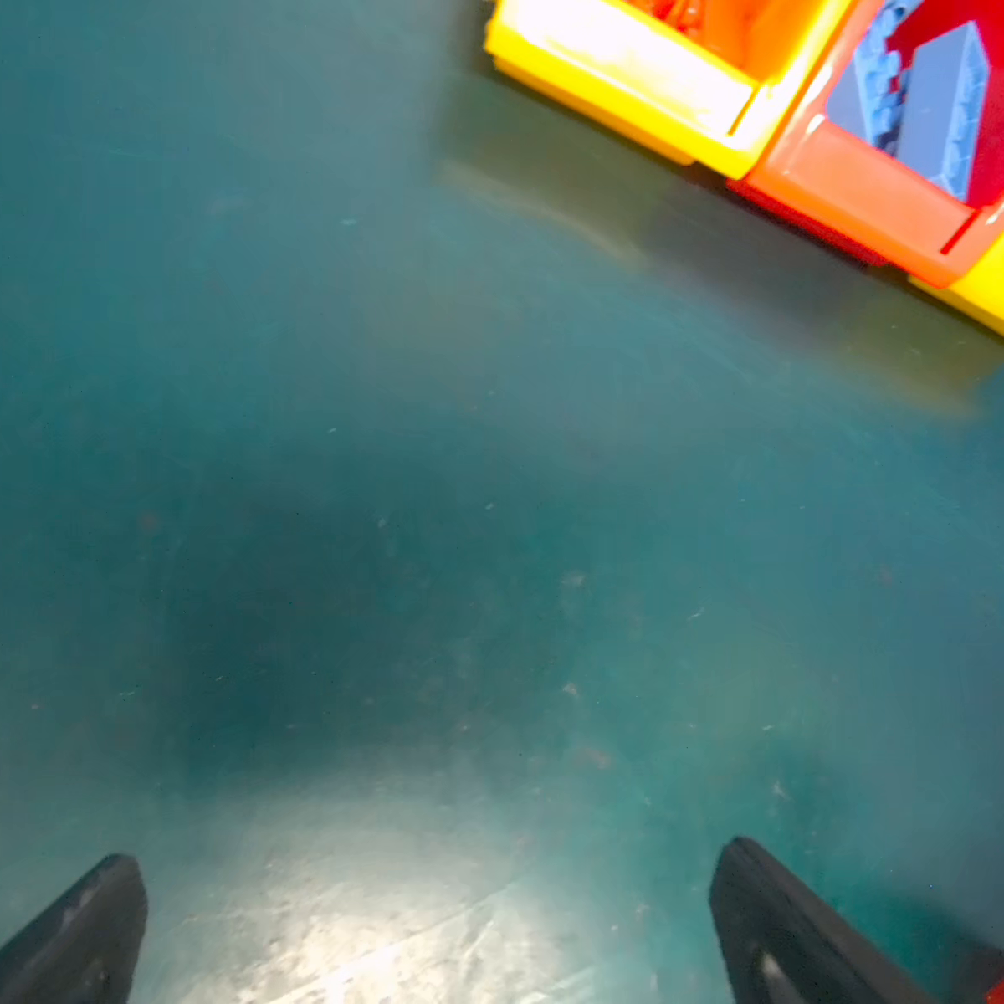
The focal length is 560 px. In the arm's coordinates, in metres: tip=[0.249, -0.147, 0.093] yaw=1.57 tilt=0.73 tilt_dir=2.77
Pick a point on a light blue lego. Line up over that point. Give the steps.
Light blue lego: pixel (945, 92)
Going straight down, the gripper lands at: (328, 773)
Gap right in the image ~ 0.256 m
Gap up in the image ~ 0.262 m
Image right, in the arm's axes = (cos(yaw), sin(yaw)) = (cos(1.57), sin(1.57)) = (0.001, 1.000)
Image up, in the arm's axes = (-sin(yaw), cos(yaw)) = (-1.000, 0.001)
Move = gap right * image right + gap up * image up = 0.256 * (0.001, 1.000) + 0.262 * (-1.000, 0.001) = (-0.262, 0.256) m
Target = tip + move = (0.249, -0.147) + (-0.262, 0.256) = (-0.013, 0.109) m
Distance to move = sqrt((-0.262)**2 + 0.256**2) = 0.366 m
Lined up before moving (within 0.02 m)? 0.366 >= 0.02, so no
